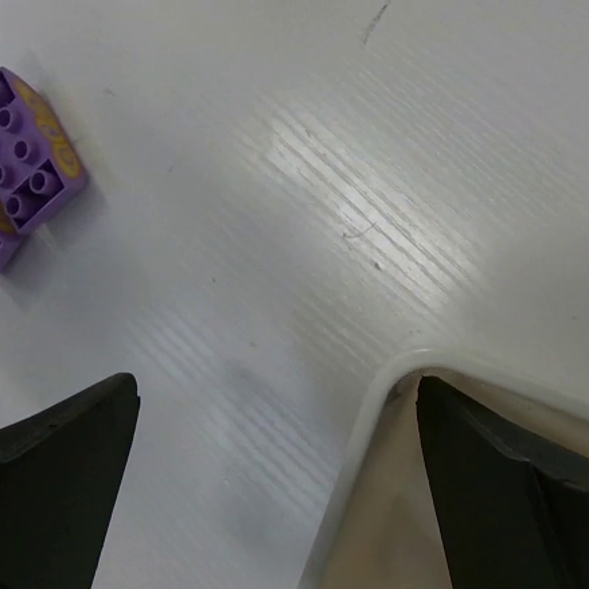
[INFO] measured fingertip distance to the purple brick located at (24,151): 5.9 in
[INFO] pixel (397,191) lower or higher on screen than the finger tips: higher
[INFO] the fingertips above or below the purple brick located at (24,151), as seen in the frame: below
